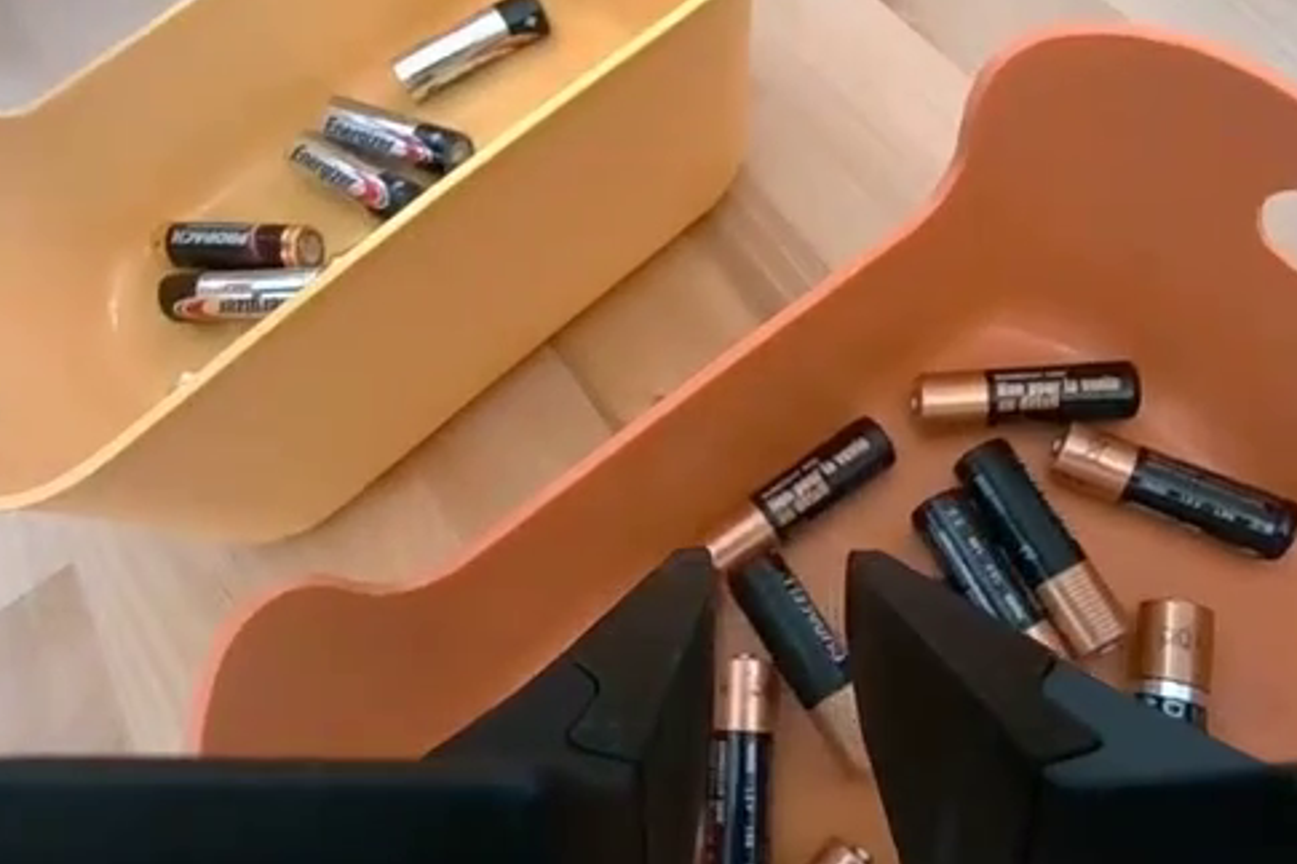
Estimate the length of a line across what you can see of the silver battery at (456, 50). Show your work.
Actual size ~ 4.7 cm
Endpoints: (400, 79), (541, 8)
Size in pixels = sqrt((541 - 400)**2 + (79 - 8)**2) = 158 px
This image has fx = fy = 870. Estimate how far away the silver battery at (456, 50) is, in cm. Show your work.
Distance = focal length * actual size / size in pixels = 870 * 4.7 / 158 = 25.9 cm
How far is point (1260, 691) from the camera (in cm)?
17.2
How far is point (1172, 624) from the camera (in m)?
0.17
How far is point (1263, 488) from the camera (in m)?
0.18
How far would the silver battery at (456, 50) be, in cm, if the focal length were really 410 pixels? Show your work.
Distance = focal length * actual size / size in pixels = 410 * 4.7 / 158 = 12.2 cm
